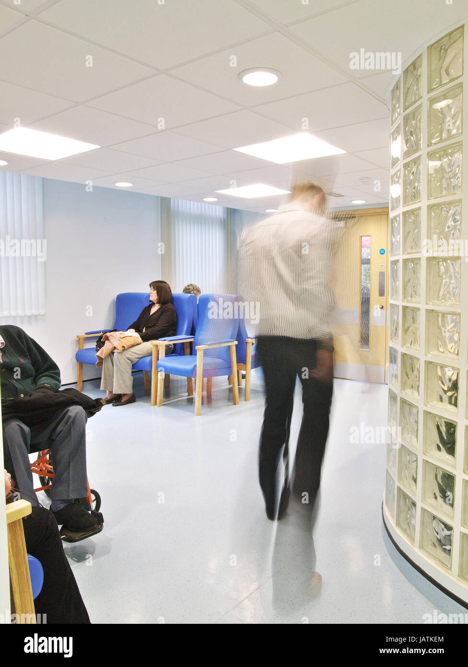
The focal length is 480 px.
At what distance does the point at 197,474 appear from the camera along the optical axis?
318 cm

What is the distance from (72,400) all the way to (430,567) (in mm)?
1761

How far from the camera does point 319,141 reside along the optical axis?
3.59 meters

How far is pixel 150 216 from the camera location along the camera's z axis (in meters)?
6.81

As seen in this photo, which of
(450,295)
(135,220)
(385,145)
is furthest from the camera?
(135,220)

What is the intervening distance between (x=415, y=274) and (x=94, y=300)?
4.81 m

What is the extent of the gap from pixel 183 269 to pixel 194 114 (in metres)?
4.37

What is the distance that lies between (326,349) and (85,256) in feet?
15.4

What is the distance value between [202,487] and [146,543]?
0.69 metres

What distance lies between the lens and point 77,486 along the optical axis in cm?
229

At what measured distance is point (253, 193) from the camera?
5742 mm

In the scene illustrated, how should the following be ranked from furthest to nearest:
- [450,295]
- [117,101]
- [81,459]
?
[117,101], [81,459], [450,295]

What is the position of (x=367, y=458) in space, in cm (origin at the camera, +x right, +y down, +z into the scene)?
(96, 90, 348)

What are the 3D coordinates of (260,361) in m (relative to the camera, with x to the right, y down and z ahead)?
(0.12, 0.12, 2.15)

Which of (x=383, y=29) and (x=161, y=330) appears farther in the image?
(x=161, y=330)

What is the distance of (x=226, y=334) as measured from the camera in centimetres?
489

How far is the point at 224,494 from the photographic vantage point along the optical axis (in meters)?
2.87

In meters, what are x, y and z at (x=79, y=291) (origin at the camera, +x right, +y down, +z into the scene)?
(-1.91, -0.53, 5.96)

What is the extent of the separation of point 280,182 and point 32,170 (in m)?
2.48

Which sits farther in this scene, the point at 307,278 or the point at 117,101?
the point at 117,101

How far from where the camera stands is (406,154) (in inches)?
83.6
